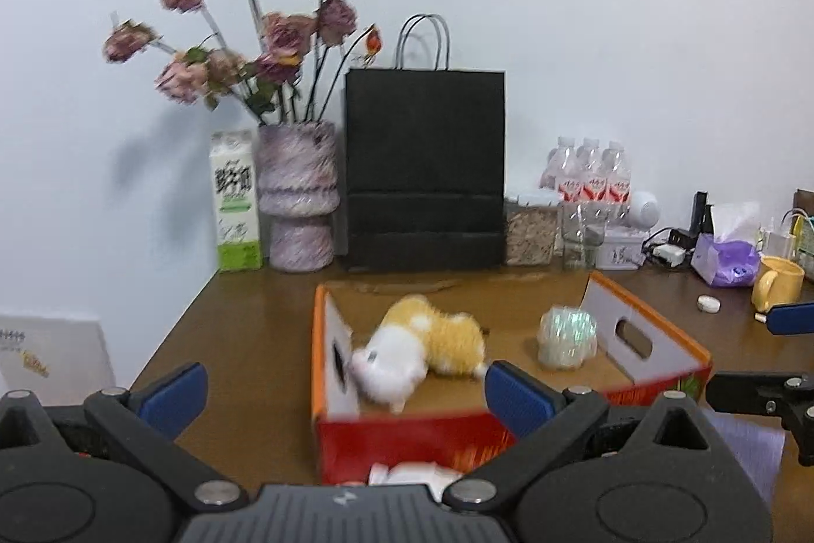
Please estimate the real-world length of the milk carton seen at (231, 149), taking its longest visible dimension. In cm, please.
About 23.2 cm

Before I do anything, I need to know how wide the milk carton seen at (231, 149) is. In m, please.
About 0.071 m

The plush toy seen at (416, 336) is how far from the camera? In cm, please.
About 38.5 cm

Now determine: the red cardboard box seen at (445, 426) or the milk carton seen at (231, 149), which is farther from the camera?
The milk carton

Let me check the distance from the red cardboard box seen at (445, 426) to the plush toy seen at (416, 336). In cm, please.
About 13.7 cm

